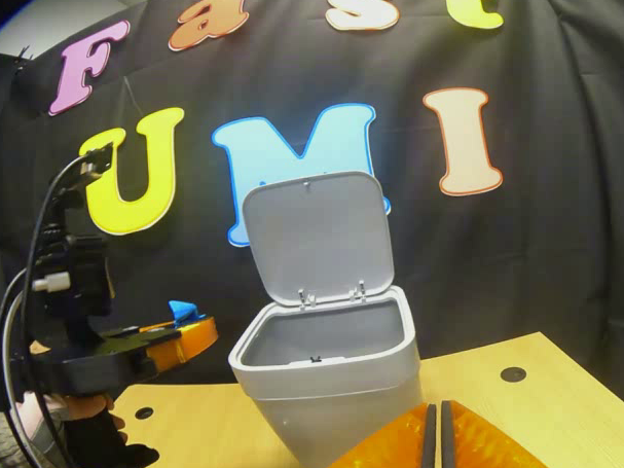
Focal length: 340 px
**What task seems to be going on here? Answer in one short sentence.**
Someone seems to be using hand-held grippers to put something into an open bin.

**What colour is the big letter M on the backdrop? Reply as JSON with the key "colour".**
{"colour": "light blue"}

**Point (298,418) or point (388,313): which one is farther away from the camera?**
My answer is point (388,313).

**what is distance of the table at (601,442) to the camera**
It's about 25.9 cm away.

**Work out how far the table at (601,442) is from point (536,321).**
About 46.8 cm, straight-line.

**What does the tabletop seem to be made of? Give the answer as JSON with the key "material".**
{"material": "wood"}

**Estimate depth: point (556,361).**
The depth is 52.6 cm.

